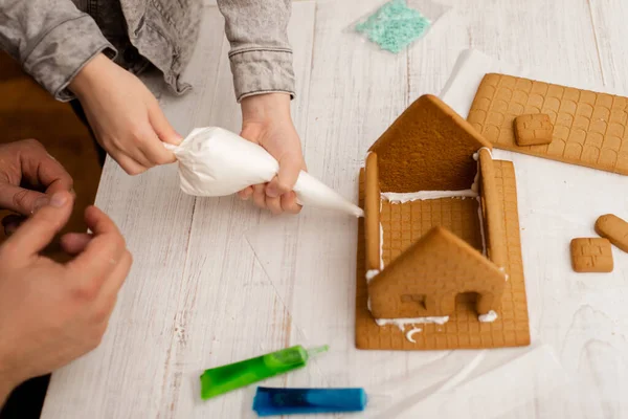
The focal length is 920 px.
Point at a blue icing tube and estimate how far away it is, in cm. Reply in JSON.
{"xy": [308, 400], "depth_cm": 73.4}
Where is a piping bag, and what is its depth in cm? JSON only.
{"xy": [242, 169], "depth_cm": 77.5}
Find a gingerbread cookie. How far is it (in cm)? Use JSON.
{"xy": [591, 255], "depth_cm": 77.2}
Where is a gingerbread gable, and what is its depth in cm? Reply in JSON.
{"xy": [435, 279], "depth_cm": 70.4}
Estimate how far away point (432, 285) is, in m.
0.71
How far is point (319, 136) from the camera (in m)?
0.90
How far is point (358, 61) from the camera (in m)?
0.95
